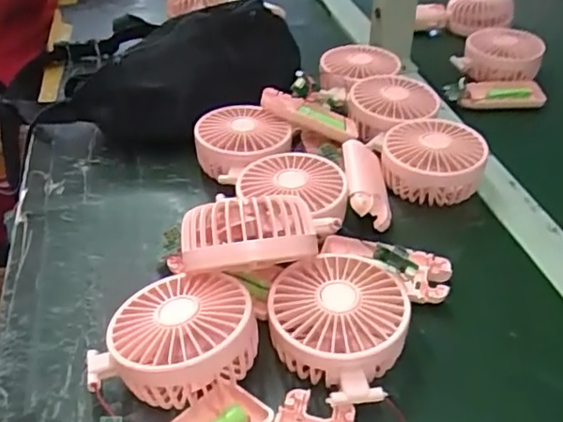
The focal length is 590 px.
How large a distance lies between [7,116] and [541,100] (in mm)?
618

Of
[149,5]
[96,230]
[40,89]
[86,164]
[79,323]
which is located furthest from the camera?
[149,5]

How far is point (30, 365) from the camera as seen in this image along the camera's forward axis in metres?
0.389

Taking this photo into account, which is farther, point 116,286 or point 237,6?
point 237,6

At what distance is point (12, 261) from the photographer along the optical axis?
1.532 ft

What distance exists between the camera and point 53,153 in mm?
576

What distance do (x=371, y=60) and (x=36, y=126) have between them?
36.1cm

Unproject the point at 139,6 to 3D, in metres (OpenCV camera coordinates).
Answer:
(-0.207, -0.298, 0.857)

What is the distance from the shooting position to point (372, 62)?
25.23 inches

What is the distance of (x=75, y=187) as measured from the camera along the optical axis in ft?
1.752

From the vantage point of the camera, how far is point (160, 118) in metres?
0.594

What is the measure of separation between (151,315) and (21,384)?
0.333 ft

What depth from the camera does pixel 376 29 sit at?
2.326 feet

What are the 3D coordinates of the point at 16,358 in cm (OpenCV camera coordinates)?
(-17.7, 9.9, 39.3)

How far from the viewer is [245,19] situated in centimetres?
62.8

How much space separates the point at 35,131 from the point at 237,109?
8.66 inches

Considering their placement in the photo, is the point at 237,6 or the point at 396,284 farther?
the point at 237,6

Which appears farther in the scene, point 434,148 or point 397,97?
point 397,97

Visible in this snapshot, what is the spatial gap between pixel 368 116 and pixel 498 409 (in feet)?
0.977

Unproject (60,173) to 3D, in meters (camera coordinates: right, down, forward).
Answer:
(-0.205, -0.035, 0.547)

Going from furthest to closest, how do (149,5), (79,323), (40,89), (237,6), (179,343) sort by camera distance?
(149,5)
(40,89)
(237,6)
(79,323)
(179,343)

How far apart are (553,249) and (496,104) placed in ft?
0.807

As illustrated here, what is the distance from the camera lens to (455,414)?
0.355m
